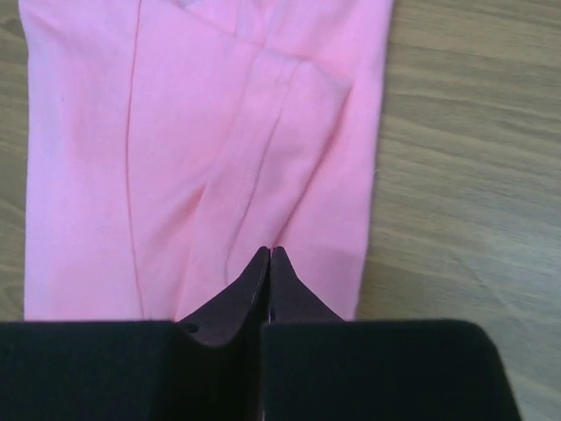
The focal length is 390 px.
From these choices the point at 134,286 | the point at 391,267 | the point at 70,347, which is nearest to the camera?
the point at 70,347

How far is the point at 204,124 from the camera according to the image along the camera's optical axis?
0.212m

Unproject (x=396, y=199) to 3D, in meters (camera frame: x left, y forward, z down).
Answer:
(-0.056, 0.185, -0.005)

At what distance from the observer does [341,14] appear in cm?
18.8

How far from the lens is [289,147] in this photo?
0.637 ft

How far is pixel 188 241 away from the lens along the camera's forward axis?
8.43 inches

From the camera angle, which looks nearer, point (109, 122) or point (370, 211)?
point (370, 211)

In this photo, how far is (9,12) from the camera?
0.825 ft

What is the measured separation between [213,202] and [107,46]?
4.46 inches

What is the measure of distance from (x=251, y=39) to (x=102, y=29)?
9.3 cm

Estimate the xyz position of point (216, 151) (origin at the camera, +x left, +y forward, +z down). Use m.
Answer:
(0.035, 0.211, -0.032)

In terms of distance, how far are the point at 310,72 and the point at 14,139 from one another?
0.198 meters

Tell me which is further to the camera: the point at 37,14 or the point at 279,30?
the point at 37,14

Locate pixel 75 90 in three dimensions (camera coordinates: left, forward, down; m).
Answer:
(0.123, 0.231, -0.072)

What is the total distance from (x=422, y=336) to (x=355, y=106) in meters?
0.168

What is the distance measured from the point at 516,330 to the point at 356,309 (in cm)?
7.1

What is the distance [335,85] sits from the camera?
18.7 centimetres

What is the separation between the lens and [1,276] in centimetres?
25.0

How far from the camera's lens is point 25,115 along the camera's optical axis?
247 millimetres

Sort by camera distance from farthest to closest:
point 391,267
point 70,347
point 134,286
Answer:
point 134,286, point 391,267, point 70,347

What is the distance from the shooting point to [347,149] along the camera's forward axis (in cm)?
18.9

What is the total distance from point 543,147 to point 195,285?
18.1 cm

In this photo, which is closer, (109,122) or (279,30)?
(279,30)
